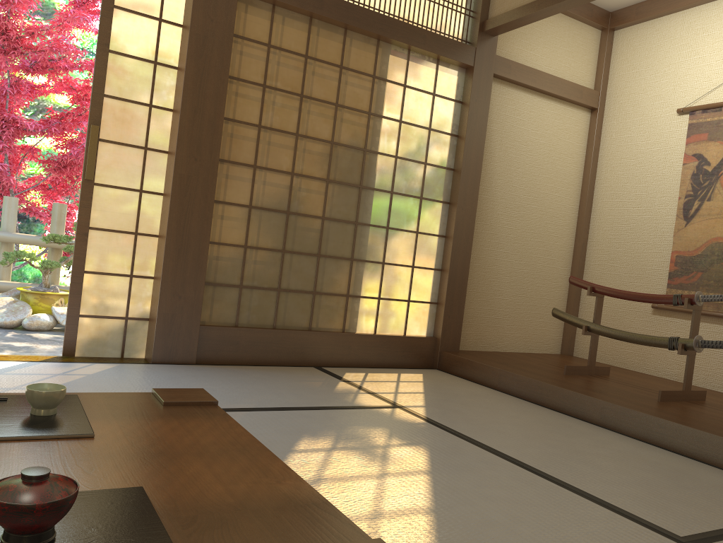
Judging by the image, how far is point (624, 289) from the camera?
16.3 feet

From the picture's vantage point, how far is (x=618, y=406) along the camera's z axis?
329 centimetres

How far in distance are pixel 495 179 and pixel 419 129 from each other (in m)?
0.78

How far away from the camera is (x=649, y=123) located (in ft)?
16.1

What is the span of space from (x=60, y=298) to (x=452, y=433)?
3760 mm

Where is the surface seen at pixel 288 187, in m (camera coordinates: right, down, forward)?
(-0.47, -0.54, 4.01)

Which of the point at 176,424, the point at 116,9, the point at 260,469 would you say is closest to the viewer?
the point at 260,469

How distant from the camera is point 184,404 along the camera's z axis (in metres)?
1.47

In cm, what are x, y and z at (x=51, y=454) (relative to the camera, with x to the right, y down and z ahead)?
(-52, 31, 106)

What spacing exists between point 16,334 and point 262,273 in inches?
78.7

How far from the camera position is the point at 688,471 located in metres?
2.67

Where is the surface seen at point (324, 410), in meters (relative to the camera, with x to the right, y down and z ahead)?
(-0.18, 0.66, 2.96)

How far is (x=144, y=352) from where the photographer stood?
374 cm

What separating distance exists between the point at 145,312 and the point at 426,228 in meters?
2.03

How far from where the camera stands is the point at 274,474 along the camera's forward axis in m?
1.09

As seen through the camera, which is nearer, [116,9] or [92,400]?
[92,400]

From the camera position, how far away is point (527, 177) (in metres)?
5.00

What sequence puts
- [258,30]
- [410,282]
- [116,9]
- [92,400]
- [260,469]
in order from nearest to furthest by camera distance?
[260,469] → [92,400] → [116,9] → [258,30] → [410,282]

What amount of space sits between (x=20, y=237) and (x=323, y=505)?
18.0ft

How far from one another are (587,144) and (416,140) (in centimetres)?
175

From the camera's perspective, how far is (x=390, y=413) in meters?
3.06

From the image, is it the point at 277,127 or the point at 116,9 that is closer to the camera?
the point at 116,9

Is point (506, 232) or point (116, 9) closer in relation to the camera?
point (116, 9)
